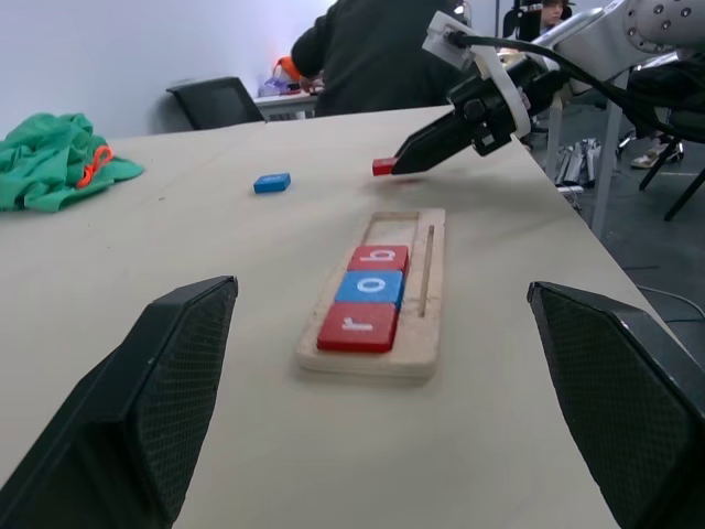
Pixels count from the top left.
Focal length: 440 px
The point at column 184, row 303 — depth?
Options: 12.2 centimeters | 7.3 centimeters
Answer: 7.3 centimeters
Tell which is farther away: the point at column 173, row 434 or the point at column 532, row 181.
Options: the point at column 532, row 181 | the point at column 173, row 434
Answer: the point at column 532, row 181
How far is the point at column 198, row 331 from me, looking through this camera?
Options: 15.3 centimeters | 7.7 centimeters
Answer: 7.7 centimeters
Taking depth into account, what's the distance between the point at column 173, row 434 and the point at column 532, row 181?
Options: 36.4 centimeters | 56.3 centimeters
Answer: 36.4 centimeters
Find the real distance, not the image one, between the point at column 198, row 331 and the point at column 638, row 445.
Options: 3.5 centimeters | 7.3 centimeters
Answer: 7.3 centimeters
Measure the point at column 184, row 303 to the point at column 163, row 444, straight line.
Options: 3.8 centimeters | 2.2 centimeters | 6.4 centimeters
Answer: 2.2 centimeters
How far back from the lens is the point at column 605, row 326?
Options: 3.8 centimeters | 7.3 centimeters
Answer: 7.3 centimeters
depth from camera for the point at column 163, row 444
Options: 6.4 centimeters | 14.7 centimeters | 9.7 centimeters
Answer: 6.4 centimeters
